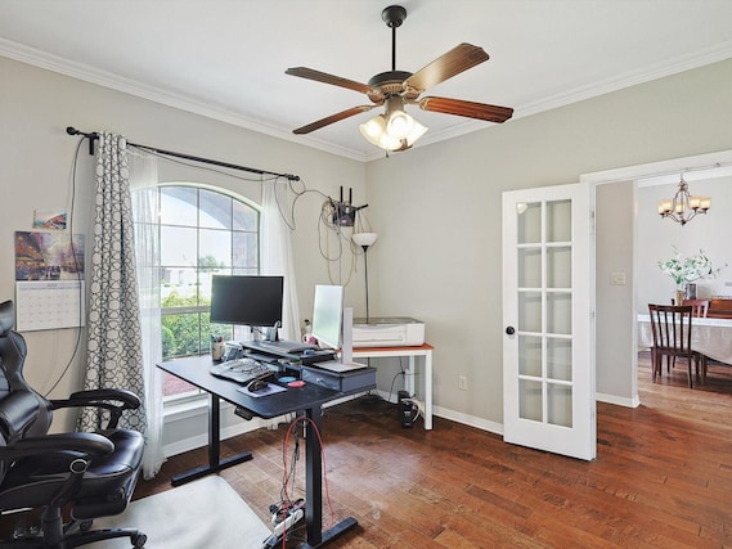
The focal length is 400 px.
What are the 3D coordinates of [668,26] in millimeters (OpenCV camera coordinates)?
(1617, -1329, 2167)

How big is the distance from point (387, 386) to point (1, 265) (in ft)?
10.9

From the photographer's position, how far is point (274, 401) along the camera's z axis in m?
1.92

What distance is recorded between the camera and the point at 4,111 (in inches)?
89.5

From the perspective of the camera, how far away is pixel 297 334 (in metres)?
3.59

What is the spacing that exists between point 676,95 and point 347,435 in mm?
3380

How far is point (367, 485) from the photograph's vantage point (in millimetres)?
2596

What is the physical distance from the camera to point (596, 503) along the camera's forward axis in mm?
2374

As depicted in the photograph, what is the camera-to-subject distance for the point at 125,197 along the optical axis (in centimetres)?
260

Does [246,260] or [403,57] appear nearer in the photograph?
[403,57]

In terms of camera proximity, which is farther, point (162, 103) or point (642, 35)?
point (162, 103)

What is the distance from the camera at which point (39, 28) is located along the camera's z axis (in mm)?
2148

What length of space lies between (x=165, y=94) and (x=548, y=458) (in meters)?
3.85

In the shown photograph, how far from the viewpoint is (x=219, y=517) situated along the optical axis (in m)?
2.26

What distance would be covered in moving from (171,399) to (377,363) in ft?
6.75

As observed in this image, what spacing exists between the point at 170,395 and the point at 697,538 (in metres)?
3.43

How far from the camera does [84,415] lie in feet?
7.85

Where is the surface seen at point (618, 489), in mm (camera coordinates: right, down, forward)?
(1576, 1345, 2528)

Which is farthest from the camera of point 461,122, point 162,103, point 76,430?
point 461,122

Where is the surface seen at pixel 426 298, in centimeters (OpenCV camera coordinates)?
(59, 24, 391)

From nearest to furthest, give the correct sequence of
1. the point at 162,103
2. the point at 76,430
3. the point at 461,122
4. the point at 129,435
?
1. the point at 129,435
2. the point at 76,430
3. the point at 162,103
4. the point at 461,122

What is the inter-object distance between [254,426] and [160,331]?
1.25 m
